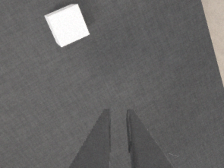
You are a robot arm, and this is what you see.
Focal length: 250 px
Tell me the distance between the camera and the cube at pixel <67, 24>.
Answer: 23.2 centimeters from the camera.
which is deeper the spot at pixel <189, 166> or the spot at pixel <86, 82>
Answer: The spot at pixel <189, 166> is further.
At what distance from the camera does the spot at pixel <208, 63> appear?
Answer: It's 34.2 centimeters away.
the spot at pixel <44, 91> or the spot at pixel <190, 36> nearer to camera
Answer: the spot at pixel <44, 91>
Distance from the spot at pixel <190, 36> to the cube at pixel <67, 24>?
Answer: approx 16.5 centimeters
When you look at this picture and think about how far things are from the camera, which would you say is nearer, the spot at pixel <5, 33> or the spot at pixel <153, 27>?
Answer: It looks like the spot at pixel <5, 33> is nearer.
